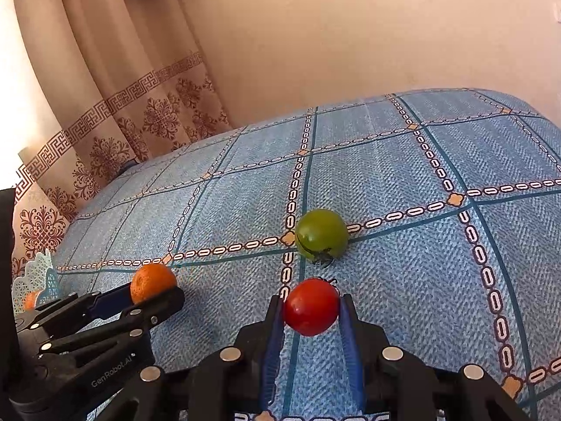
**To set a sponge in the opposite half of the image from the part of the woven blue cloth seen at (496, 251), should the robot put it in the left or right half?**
left

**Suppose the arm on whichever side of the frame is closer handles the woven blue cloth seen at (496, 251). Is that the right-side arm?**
yes

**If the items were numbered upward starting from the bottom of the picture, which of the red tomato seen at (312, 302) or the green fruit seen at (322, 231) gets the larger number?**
the green fruit

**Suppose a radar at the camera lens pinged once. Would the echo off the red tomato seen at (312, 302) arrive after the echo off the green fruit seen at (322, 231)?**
no

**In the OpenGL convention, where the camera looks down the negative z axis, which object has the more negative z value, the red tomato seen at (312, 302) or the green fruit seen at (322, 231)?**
the green fruit

